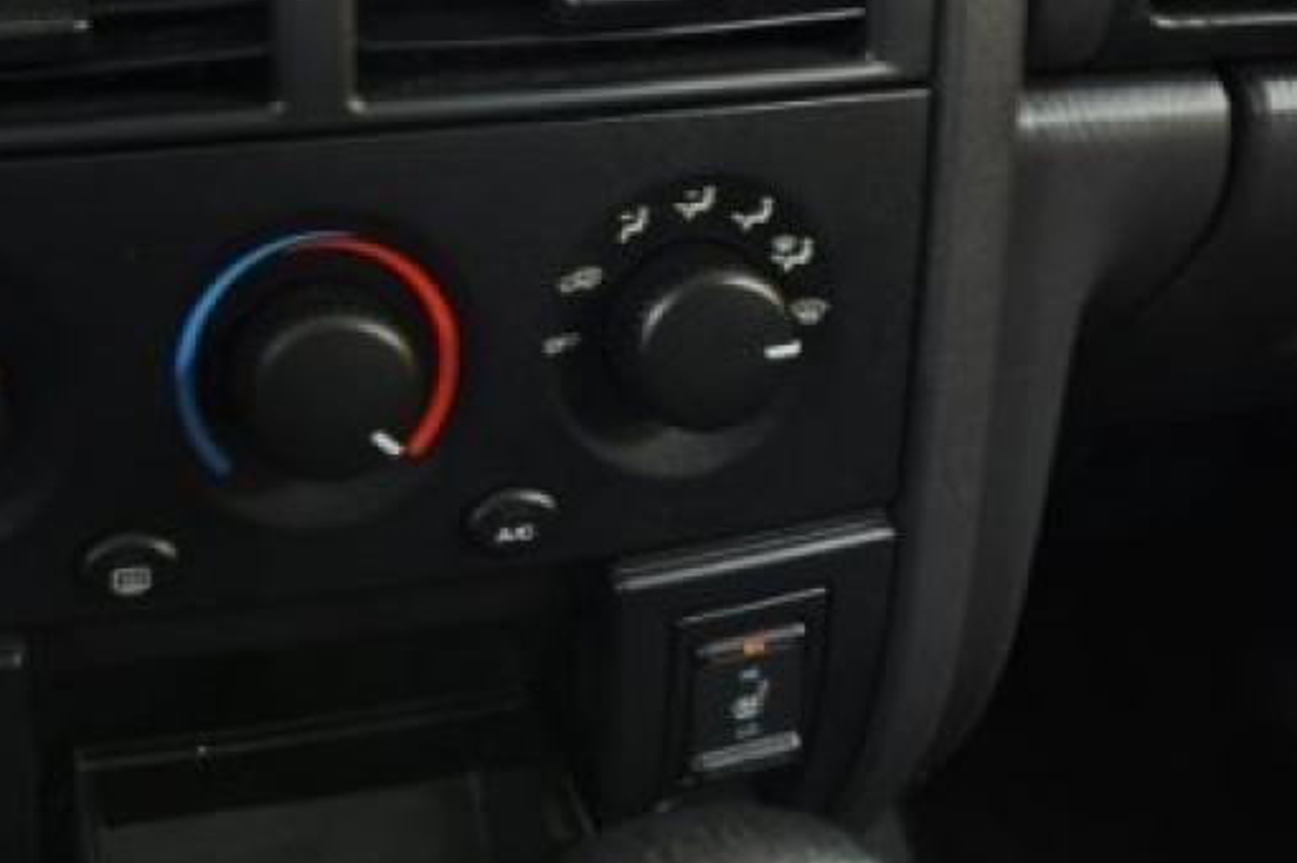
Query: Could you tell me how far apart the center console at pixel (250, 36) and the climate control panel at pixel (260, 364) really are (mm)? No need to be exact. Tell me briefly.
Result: About 55mm.
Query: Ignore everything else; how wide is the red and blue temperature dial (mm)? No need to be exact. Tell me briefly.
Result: About 50mm, judging by the image.
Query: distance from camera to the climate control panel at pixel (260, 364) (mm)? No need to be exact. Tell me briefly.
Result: About 410mm.
